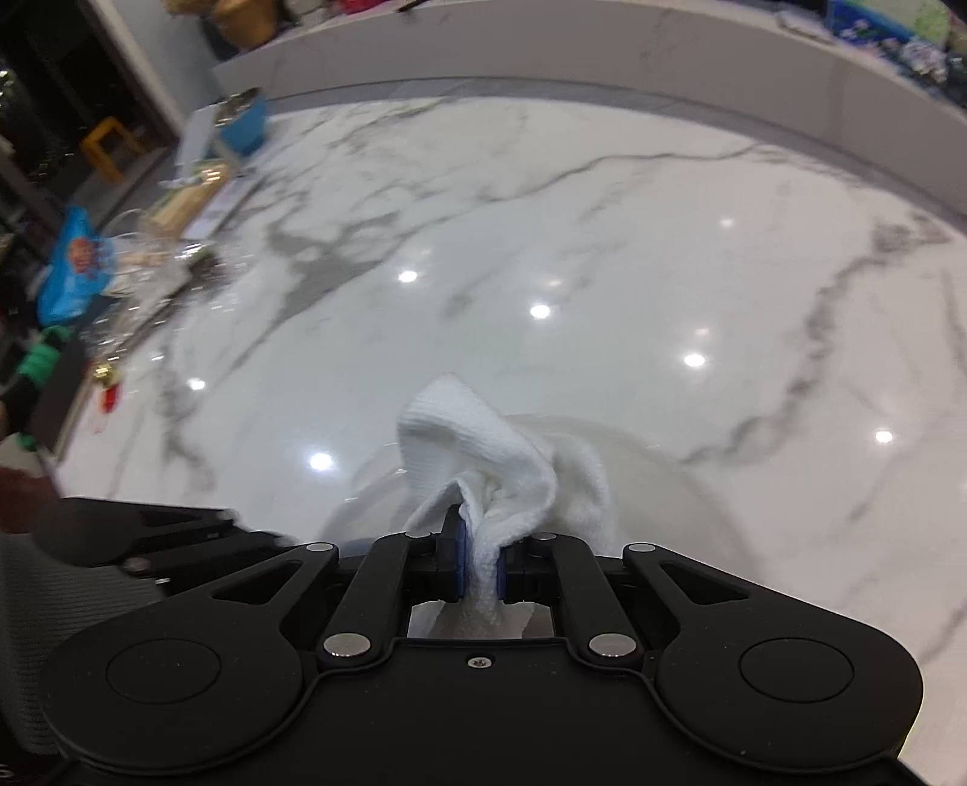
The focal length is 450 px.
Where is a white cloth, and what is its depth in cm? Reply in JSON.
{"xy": [515, 481], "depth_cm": 11.5}
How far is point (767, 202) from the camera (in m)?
0.275
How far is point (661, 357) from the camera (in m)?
0.240
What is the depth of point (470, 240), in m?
0.309
